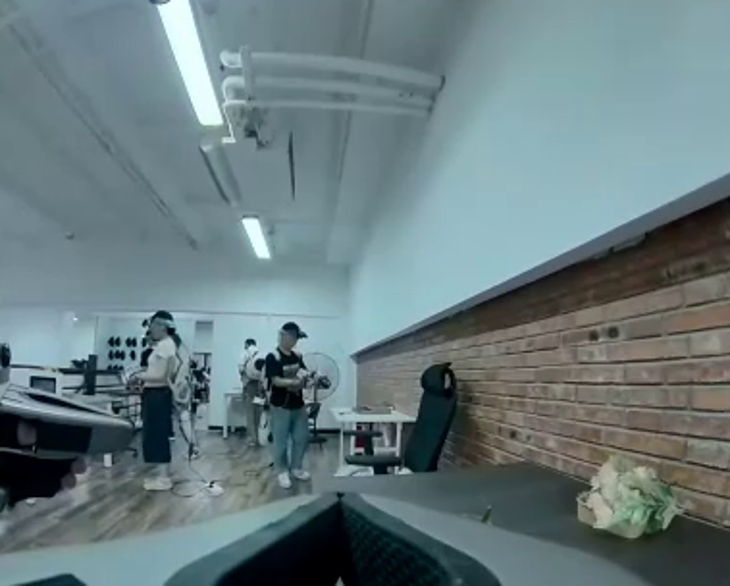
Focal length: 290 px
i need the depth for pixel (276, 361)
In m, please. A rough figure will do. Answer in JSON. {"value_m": 2.5}
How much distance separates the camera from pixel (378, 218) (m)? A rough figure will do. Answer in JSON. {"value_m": 3.4}
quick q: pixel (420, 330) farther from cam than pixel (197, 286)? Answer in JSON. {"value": false}
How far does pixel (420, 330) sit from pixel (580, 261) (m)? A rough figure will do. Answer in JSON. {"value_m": 1.4}
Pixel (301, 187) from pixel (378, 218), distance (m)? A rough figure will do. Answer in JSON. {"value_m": 1.0}
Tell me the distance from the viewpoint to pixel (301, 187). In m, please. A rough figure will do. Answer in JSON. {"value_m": 3.5}
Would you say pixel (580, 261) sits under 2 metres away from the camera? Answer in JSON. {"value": true}
